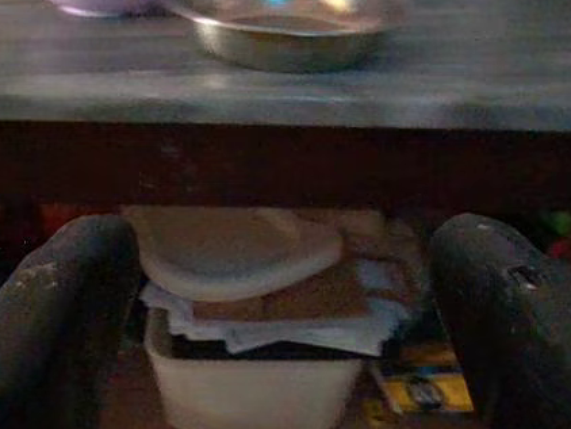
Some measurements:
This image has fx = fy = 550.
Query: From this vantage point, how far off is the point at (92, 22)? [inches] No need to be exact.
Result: 14 in.
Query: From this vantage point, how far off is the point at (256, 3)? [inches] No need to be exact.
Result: 14 in.
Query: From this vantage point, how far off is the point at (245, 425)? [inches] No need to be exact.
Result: 35 in.
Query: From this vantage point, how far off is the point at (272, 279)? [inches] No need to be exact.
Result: 30 in.
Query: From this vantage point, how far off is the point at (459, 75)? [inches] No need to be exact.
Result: 13 in.
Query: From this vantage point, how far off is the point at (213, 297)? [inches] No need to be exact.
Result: 29 in.
